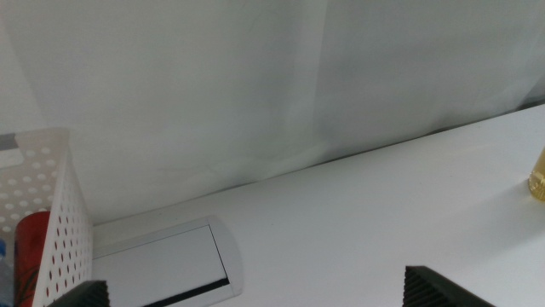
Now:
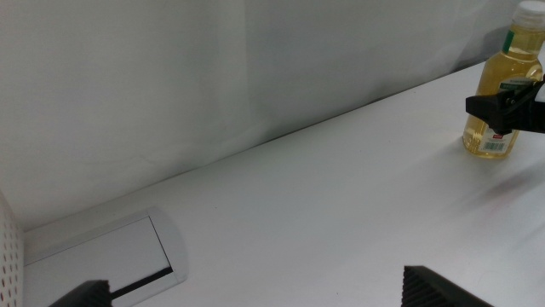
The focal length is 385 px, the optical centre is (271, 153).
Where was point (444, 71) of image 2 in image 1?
[511, 107]
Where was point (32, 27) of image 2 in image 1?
[132, 43]
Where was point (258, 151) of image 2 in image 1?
[315, 171]
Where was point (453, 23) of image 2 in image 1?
[526, 60]
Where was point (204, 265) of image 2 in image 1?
[259, 281]
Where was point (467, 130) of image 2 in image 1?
[534, 174]
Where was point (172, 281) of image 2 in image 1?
[228, 293]
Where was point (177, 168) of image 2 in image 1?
[237, 180]
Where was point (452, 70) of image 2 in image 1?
[519, 107]
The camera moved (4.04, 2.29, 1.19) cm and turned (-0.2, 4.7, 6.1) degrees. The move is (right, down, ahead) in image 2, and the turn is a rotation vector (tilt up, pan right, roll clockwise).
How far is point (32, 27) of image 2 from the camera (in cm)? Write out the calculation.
In image 1: (132, 43)
Lens distortion: small
With the camera's turn undone = (132, 43) rotated by (0.2, -4.7, -6.1) degrees = (83, 55)
Disparity in x = 83 - 32 = 51 px
Pixels from centre = 83 - 271 = -188 px
Depth = (focal length · move right - pixels from centre · move ahead) / disparity = (385 · 4.04 - (-188) · 1.19) / 51 = (1555.4 - (-223.72)) / 51 = 1779.12 / 51 = 34.9 cm
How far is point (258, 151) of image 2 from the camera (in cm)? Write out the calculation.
In image 1: (315, 171)
Lens distortion: small
With the camera's turn undone = (315, 171) rotated by (0.2, -4.7, -6.1) degrees = (285, 166)
Disparity in x = 285 - 258 = 27 px
Pixels from centre = 285 - 271 = 14 px
Depth = (focal length · move right - pixels from centre · move ahead) / disparity = (385 · 4.04 - 14 · 1.19) / 27 = (1555.4 - 16.66) / 27 = 1538.74 / 27 = 57.0 cm
